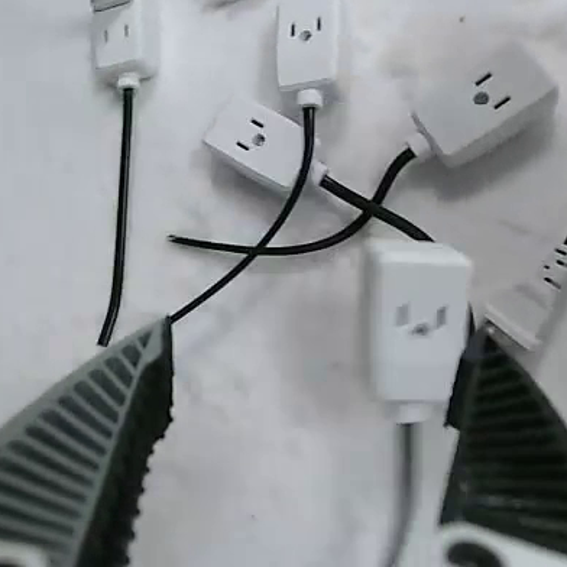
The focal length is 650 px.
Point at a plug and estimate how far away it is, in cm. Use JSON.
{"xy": [489, 103], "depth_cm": 24.9}
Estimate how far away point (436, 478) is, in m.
0.246
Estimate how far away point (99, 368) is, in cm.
10.8
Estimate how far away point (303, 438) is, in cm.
26.9
